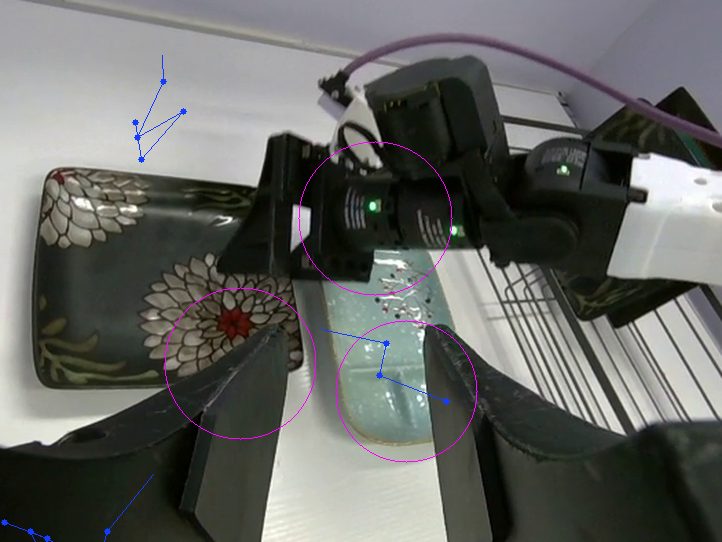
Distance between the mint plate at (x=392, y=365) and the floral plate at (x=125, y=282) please About 23.2 cm.
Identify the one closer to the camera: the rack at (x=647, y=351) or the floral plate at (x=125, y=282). The floral plate.
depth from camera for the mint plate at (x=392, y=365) About 48.2 cm.
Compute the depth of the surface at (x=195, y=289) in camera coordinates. About 44.5 cm.
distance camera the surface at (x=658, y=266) About 29.8 cm.
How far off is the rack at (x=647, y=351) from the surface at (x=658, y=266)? About 43.7 cm.
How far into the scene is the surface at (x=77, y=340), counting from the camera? About 37.8 cm.
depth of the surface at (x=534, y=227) About 30.1 cm.
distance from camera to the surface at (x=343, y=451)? About 42.9 cm.
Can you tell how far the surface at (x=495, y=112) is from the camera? About 31.4 cm.
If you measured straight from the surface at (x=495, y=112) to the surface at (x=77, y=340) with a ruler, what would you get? About 31.8 cm.
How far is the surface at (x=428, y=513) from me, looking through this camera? About 43.1 cm.
